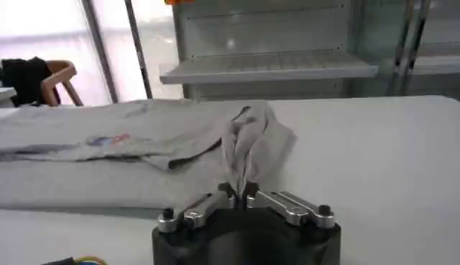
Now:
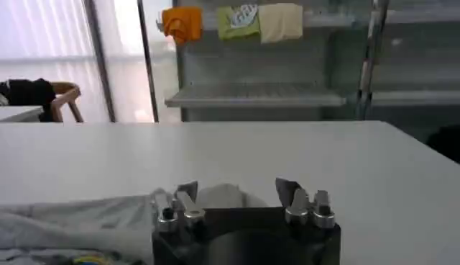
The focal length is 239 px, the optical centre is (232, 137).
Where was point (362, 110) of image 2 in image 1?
[401, 81]
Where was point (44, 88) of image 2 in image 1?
[39, 68]
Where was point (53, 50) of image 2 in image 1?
[46, 27]
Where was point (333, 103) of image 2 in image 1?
[362, 73]
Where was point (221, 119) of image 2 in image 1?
[228, 96]
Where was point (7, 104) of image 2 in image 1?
[0, 86]
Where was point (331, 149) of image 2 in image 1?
[375, 143]
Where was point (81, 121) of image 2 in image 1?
[79, 102]
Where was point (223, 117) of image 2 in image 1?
[231, 93]
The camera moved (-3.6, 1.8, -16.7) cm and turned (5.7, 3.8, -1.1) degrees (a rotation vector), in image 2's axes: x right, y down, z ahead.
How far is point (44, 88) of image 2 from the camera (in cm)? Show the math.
Same point in image 1: (39, 68)
Lens distortion: small
Corrected for the turn = (39, 68) rotated by (-5.7, -3.8, 1.1) degrees = (18, 86)
Shift in x = 18 - 44 = -26 px
Pixels from centre = 18 - 232 = -214 px
Depth = (focal length * move right - pixels from centre * move ahead) / shift = (239 * (-3.6) - (-214) * (-16.7)) / (-26) = (-860.4 - 3573.8) / (-26) = -4434.2 / (-26) = 170.5 cm
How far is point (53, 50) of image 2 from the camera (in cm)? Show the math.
Same point in image 1: (46, 27)
Lens distortion: small
Corrected for the turn = (46, 27) rotated by (-5.7, -3.8, 1.1) degrees = (30, 46)
Shift in x = 30 - 53 = -23 px
Pixels from centre = 30 - 232 = -202 px
Depth = (focal length * move right - pixels from centre * move ahead) / shift = (239 * (-3.6) - (-202) * (-16.7)) / (-23) = (-860.4 - 3373.4) / (-23) = -4233.8 / (-23) = 184.1 cm
